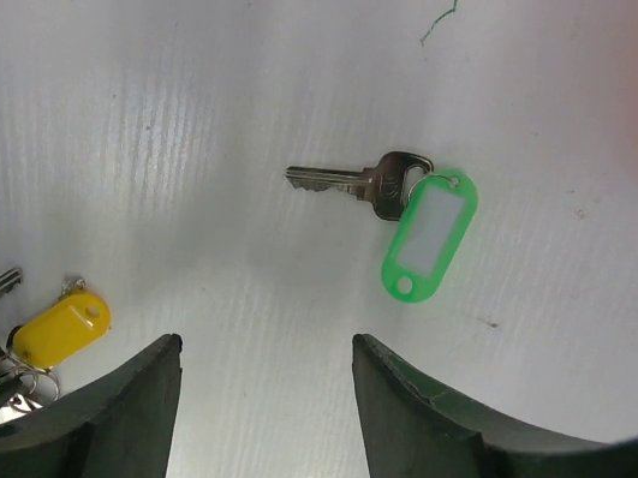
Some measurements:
> If this photo were turned upside down, which would then appear lower in it: the yellow tag at (76, 321) or the stamped key at (383, 185)?
The stamped key
> To swap the stamped key at (383, 185) and the yellow tag at (76, 321), which way should someone at the camera slide the stamped key at (383, 185), right or left?
Left
> Printed on a clear overhead transparency and flipped over, which side of the stamped key at (383, 185) would the yellow tag at (76, 321) show up on, right or left?
Right
